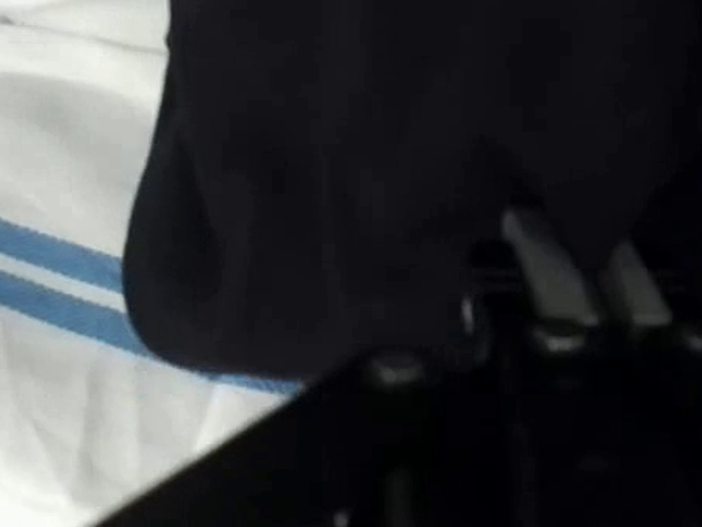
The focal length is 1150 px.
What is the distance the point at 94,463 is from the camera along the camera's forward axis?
31.0cm

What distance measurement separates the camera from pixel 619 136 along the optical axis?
16.2 cm

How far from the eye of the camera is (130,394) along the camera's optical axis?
1.035ft

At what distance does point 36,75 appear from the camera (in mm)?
342

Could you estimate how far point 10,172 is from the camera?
0.336 metres

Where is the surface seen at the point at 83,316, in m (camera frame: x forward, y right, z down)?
(0.324, -0.075, 0.015)

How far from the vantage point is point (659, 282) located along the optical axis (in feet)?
0.513

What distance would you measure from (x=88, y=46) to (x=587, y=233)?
0.221 meters

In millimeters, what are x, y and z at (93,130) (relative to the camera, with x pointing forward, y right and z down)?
(336, -76, -39)

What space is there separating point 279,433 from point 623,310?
0.052 metres

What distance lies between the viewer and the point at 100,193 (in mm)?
332

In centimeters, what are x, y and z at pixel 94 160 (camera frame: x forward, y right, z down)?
(33.4, -7.5, -3.0)

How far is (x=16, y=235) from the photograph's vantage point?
332mm

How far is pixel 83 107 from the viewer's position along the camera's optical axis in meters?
0.337
